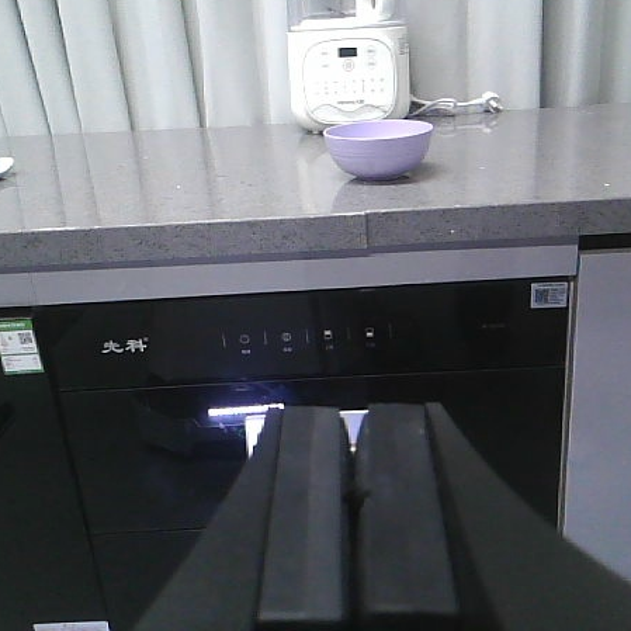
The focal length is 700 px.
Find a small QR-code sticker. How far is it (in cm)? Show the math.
Location: (547, 294)
Edges: (531, 295), (567, 295)
Size in the image = 567 - 531 = 36 px
Physical size ≈ 3.8 cm
Distance = focal length * physical size / size in the image = 700 * 3.8 / 36 = 73.9 cm
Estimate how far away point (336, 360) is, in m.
0.800
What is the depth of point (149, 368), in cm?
80.4
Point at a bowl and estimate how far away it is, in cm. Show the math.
Location: (373, 149)
Edges: (331, 154), (428, 146)
Size in the image = sqrt((428 - 331)^2 + (154 - 146)^2) = 97 px
Physical size ≈ 11.4 cm
Distance = focal length * physical size / size in the image = 700 * 11.4 / 97 = 82.3 cm
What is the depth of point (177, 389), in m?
0.814
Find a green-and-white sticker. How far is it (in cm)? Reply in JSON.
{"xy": [13, 335], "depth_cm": 77.9}
